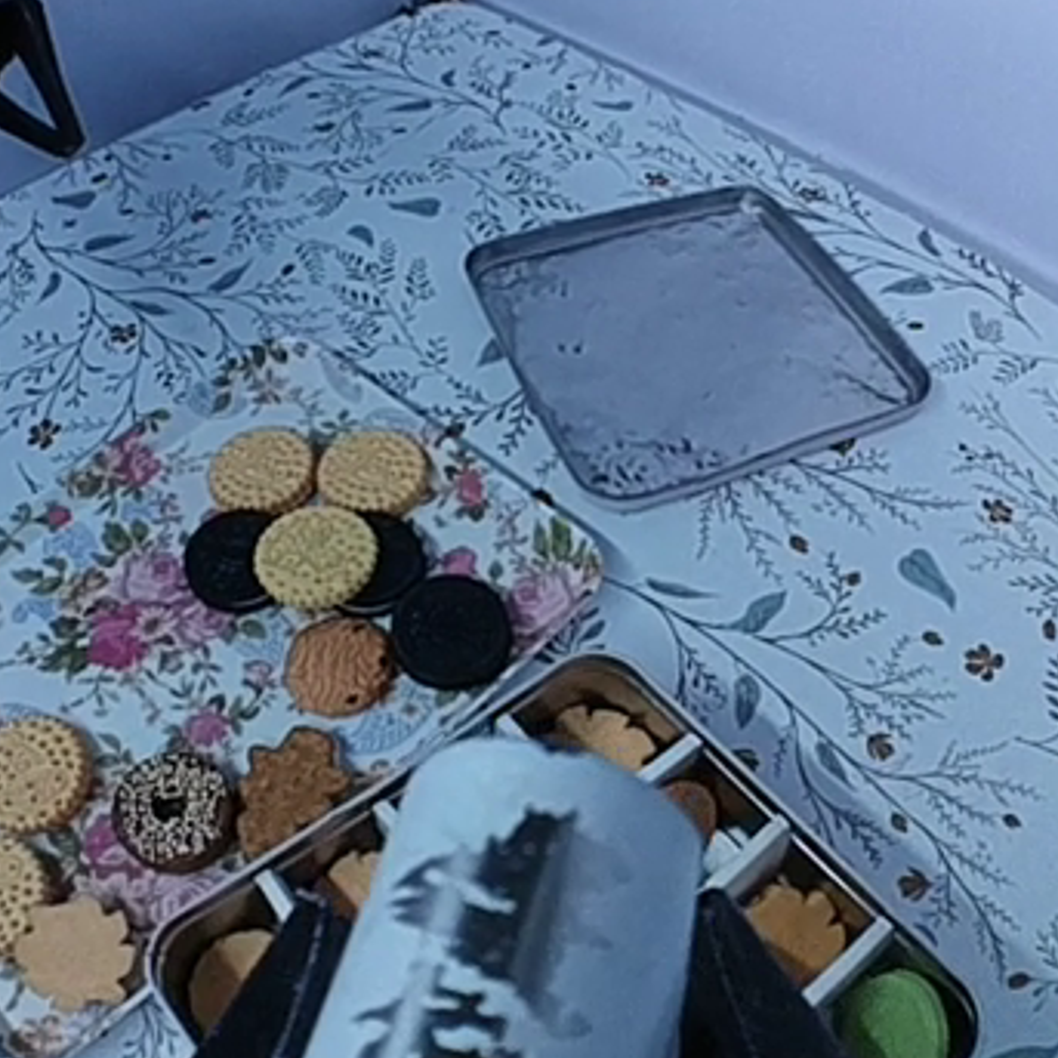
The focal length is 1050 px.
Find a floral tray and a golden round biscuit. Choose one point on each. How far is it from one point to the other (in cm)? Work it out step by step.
Floral tray: pixel (72, 621), depth ≈ 40.5 cm
Golden round biscuit: pixel (319, 553), depth ≈ 40.1 cm
Offset across the image ≈ 11.2 cm
Depth offset = 40.5 - 40.1 = 0.4 cm
Total distance = √(offset across the image² + depth offset²) = √(11.2² + 0.4²) = 11.2 cm
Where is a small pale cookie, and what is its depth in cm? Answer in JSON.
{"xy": [78, 954], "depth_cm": 29.6}
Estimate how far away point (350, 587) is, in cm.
38.9
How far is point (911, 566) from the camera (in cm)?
41.3
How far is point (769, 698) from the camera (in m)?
0.38
